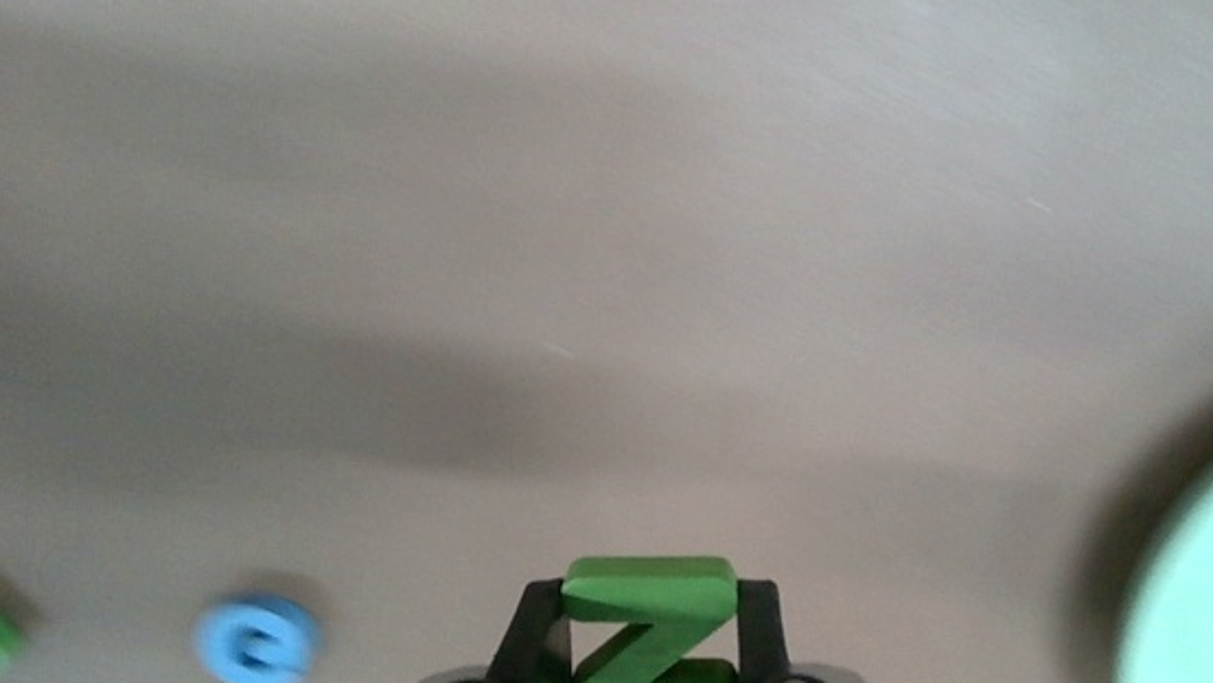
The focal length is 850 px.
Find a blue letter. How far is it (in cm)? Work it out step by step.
Position in the image: (257, 640)
Edge pixels: (195, 643), (318, 643)
Apparent span = 318 - 195 = 123 px
Real span ~ 3.7 cm
Distance = focal length * real span / apparent span = 850 * 3.7 / 123 = 25.6 cm
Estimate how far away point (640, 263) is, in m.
0.246
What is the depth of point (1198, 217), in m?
0.253
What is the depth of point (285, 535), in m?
0.262
